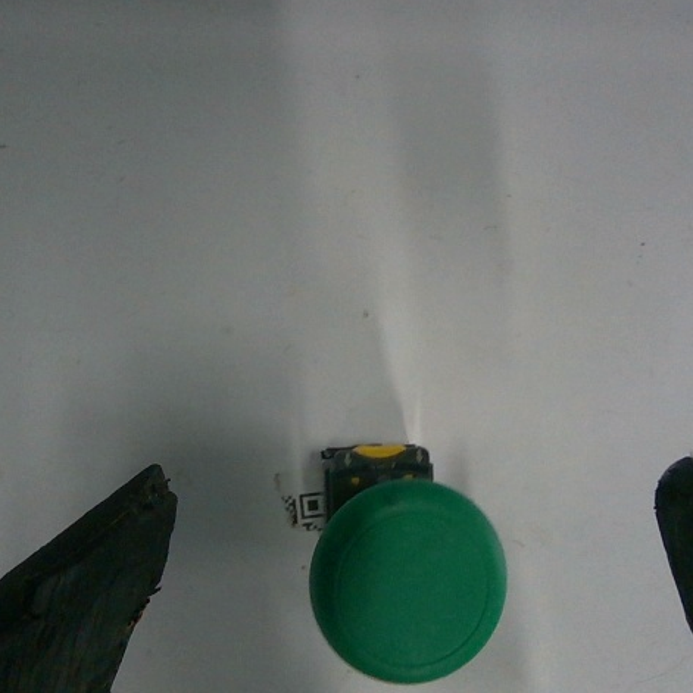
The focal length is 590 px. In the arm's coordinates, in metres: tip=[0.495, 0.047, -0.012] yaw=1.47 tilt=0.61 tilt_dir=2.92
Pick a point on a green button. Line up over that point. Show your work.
Green button: pixel (409, 580)
Spot straight below the gripper: (405, 479)
Error right in the image ≈ 0.001 m
Error up in the image ≈ -0.018 m
Image right, in the arm's axes = (cos(yaw), sin(yaw)) = (cos(1.47), sin(1.47)) = (0.101, 0.995)
Image up, in the arm's axes = (-sin(yaw), cos(yaw)) = (-0.995, 0.101)
Move = error right × image right + error up × image up = 0.001 × (0.101, 0.995) + (-0.018) × (-0.995, 0.101) = (0.018, -0.001) m
New position = tip + move = (0.495, 0.047) + (0.018, -0.001) = (0.513, 0.046) m
Distance to move = √(0.018² + (-0.001)²) = 0.018 m
Lined up before moving (within 0.02 m)? 0.018 < 0.02, so yes
